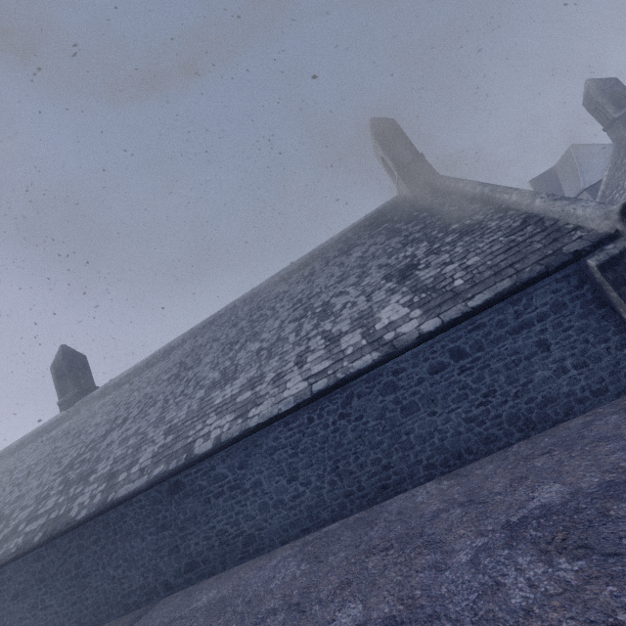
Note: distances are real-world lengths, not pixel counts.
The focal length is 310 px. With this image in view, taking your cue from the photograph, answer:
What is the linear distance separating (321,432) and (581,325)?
6178 mm

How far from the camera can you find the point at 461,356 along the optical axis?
7.11 meters

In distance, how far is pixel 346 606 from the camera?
14.5 ft

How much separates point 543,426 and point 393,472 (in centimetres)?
329

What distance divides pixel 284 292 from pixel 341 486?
8.05 metres

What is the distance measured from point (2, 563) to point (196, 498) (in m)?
7.52

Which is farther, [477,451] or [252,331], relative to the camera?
[252,331]

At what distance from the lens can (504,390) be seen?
6785mm

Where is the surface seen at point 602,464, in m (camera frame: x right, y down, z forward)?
(4.22, 2.21, 4.57)

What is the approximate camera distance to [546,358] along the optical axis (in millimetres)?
6637

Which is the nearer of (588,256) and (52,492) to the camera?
(588,256)

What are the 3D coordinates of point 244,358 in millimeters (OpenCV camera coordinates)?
(-2444, 1612, 11094)

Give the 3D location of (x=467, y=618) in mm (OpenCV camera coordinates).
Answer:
(1627, 3229, 3307)

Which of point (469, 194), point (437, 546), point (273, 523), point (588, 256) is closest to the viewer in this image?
point (437, 546)

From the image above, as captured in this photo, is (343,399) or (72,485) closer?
(343,399)

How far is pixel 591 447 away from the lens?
510cm

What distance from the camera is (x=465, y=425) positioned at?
692 centimetres

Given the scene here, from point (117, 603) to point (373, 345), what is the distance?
10.3m

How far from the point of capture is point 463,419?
6.95 m

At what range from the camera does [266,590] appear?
6.05 metres

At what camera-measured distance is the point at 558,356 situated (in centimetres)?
657

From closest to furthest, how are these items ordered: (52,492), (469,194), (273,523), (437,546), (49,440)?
(437,546) → (273,523) → (469,194) → (52,492) → (49,440)

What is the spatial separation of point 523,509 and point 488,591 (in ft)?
4.93
